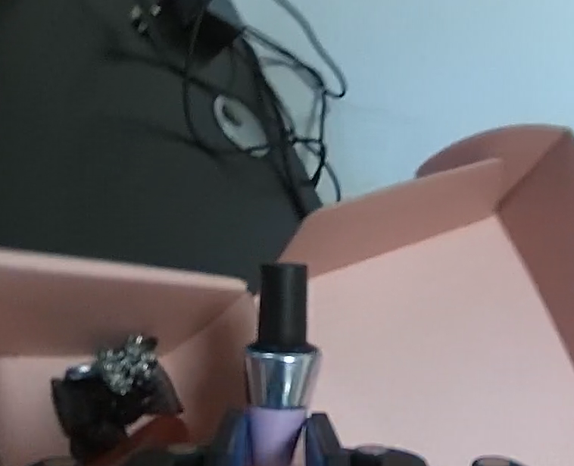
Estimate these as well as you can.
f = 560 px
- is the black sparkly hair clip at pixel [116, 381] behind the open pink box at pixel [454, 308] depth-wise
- No
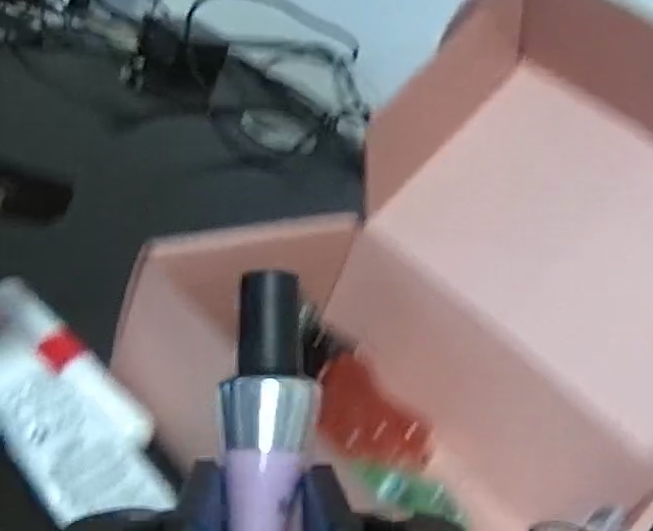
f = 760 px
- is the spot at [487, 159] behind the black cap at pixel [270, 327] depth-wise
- Yes
